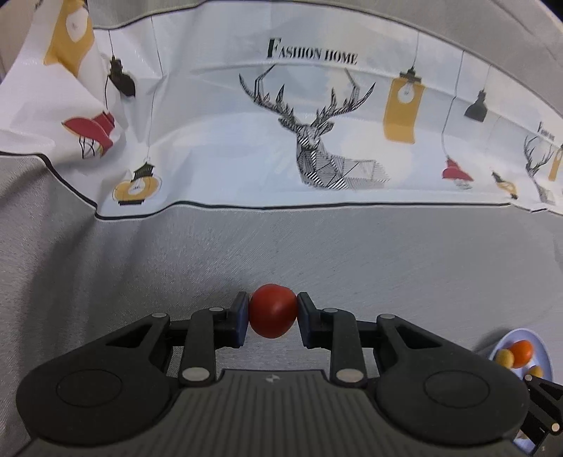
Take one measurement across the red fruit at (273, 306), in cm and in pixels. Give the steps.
Physical size ≈ 3.1 cm
Opposite edges: (264, 336), (281, 285)
Apparent size = √((281 - 264)² + (336 - 285)²) = 54 px
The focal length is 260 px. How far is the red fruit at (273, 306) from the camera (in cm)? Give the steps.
Depth = focal length · physical size / apparent size = 260 · 3.1 / 54 = 14.9 cm
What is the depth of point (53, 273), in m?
0.158
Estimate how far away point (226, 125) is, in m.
0.334
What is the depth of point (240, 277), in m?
0.239
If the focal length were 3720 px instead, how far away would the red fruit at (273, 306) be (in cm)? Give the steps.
Depth = focal length · physical size / apparent size = 3720 · 3.1 / 54 = 213.6 cm
